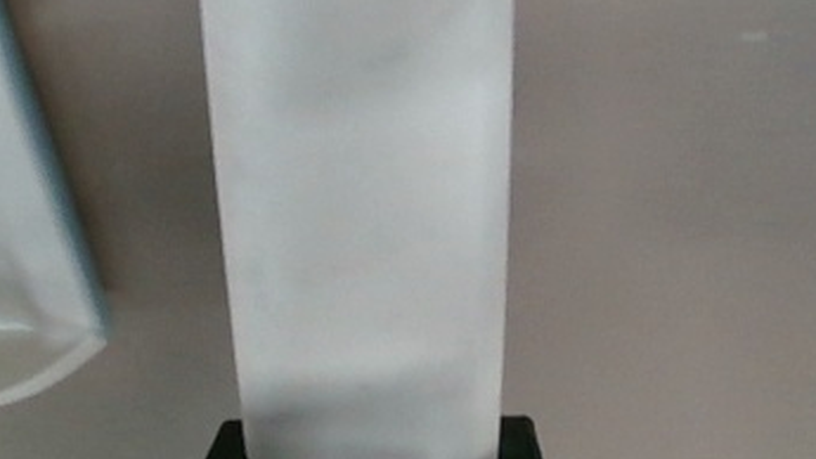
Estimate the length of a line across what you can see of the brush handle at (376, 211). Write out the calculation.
True span ≈ 4.2 cm
Edges: (221, 211), (507, 211)
Apparent span = 507 - 221 = 286 px
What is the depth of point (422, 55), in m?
0.121
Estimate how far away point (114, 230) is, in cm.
33.3
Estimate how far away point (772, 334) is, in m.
0.314
